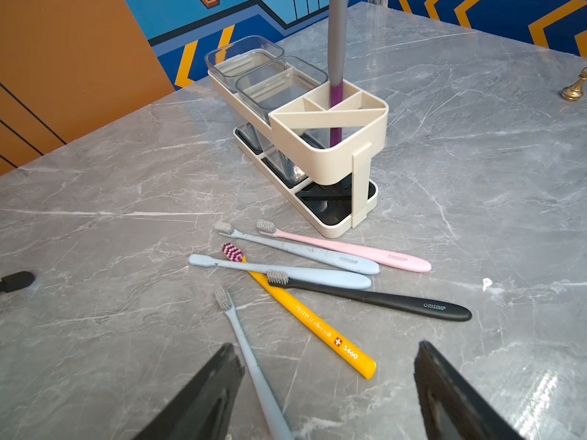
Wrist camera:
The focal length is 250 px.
Q1. Do you see a toothbrush holder anywhere?
A1. Yes

Q2. Are you pointing at the loose toothbrushes at (307, 274) closely enough that the miss is under 30 millimetres? (Use "NOT_FOUND" if it's out of view.)
A2. No

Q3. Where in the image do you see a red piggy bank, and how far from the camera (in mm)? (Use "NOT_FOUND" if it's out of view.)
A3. NOT_FOUND

